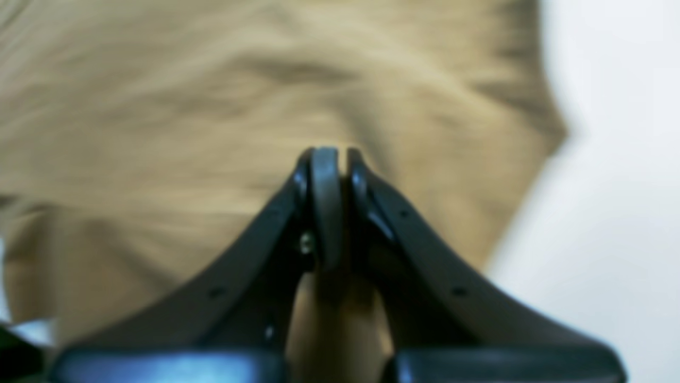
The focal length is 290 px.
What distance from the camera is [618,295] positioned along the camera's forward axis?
0.113 meters

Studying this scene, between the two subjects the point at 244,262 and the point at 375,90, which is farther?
the point at 375,90

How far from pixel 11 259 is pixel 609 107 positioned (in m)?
0.256

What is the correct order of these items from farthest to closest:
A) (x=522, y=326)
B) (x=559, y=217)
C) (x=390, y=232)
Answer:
(x=559, y=217)
(x=390, y=232)
(x=522, y=326)

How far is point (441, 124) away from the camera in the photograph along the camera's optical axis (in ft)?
0.407

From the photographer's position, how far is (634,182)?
0.122 m

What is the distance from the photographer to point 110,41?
5.29 inches

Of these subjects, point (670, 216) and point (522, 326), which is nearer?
point (522, 326)

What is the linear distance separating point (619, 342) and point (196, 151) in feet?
0.606

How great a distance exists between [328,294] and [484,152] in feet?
0.280

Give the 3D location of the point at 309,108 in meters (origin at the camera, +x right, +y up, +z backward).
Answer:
(-0.014, 0.037, -0.130)

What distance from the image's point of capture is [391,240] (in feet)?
0.244

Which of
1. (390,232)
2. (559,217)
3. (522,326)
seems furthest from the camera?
(559,217)

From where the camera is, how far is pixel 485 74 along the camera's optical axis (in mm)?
131

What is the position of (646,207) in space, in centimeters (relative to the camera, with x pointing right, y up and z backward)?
(12.8, -0.6, -12.0)

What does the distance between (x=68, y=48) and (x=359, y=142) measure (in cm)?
14.2

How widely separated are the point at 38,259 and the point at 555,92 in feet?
0.740

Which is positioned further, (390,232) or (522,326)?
(390,232)

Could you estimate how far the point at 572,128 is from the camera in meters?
0.126

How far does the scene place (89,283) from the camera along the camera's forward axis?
111 millimetres

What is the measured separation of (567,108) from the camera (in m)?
0.128

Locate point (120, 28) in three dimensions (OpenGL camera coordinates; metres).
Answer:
(-0.104, 0.077, -0.136)
